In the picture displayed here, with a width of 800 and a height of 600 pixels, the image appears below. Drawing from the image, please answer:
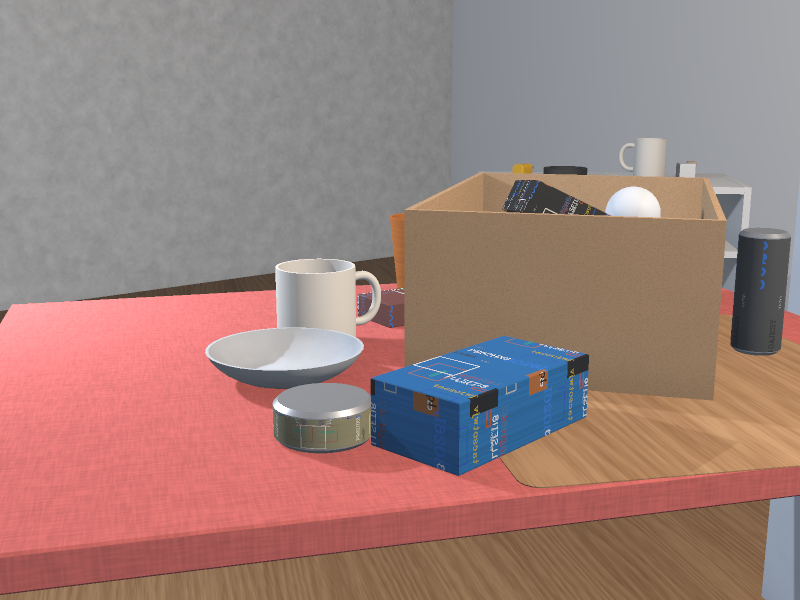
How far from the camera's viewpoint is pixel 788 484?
29.69 inches

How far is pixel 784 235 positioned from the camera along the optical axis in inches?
39.94

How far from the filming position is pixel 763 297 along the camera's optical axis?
3.359 ft

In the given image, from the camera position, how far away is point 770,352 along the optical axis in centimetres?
103.8

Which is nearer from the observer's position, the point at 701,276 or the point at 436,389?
the point at 436,389

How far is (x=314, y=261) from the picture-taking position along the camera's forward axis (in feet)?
3.646

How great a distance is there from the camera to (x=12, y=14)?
3736mm

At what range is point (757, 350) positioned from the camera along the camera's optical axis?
1038mm

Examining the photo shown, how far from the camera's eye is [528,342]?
87.7 centimetres

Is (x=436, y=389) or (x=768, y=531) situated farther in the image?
(x=768, y=531)

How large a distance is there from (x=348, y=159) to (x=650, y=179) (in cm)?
365.8

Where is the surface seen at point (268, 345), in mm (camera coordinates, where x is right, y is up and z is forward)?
(-141, -49, 1025)

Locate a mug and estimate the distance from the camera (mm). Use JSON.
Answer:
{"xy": [322, 295], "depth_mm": 1034}

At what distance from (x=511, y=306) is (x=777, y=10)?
125.46 inches

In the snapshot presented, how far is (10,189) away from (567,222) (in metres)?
3.439

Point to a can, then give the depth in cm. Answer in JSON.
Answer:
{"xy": [322, 417], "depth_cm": 76.4}

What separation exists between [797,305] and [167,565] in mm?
1268

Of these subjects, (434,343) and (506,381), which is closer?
(506,381)

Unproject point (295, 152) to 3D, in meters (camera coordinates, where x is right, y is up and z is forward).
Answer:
(-0.506, 0.714, 4.622)
